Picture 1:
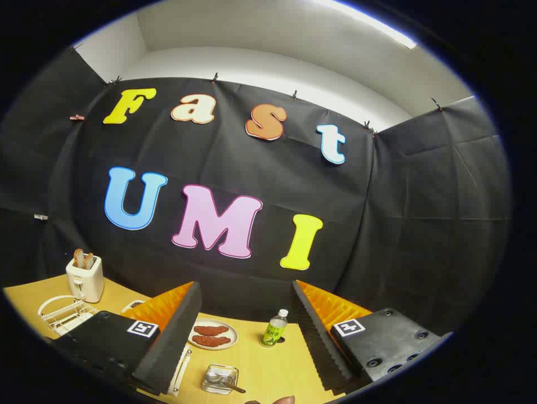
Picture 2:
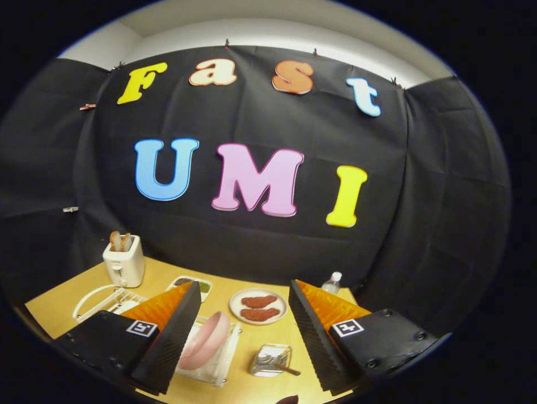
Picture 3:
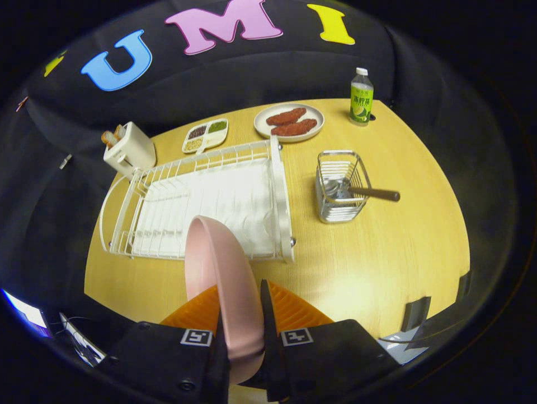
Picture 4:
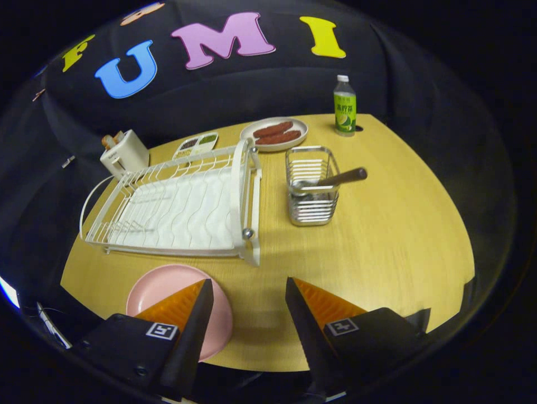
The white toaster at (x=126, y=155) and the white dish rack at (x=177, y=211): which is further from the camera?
It would be the white toaster.

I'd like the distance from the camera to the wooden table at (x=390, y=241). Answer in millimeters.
Estimated at 230 millimetres.

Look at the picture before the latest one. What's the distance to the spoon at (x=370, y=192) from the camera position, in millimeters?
Close to 215 millimetres.

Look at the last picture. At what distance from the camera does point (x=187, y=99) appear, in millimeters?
Its depth is about 571 millimetres.

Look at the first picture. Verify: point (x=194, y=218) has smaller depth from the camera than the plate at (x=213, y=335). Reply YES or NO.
NO

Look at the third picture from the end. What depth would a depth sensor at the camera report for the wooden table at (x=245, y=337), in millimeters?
It's about 377 millimetres away.

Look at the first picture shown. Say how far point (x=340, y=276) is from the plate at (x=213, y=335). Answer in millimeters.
Looks like 714 millimetres.

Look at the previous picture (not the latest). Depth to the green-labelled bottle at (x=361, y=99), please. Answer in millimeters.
I'd estimate 348 millimetres.

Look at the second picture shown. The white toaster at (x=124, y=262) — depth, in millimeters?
Roughly 427 millimetres.

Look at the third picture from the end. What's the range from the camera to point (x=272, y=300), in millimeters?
The depth is 551 millimetres.

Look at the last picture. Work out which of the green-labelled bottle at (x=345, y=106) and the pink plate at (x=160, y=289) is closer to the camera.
The pink plate, by the look of it.

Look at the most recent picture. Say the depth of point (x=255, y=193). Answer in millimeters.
It's about 342 millimetres away.

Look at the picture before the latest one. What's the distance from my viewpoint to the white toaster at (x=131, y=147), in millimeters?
Around 404 millimetres.

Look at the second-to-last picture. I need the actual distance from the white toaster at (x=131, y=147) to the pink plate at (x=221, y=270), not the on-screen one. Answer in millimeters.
Best guess: 532 millimetres.

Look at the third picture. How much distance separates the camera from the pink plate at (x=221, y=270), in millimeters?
Roughly 98 millimetres from the viewpoint.

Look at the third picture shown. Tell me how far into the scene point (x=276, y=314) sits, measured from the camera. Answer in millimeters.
The camera is 86 millimetres from point (x=276, y=314).

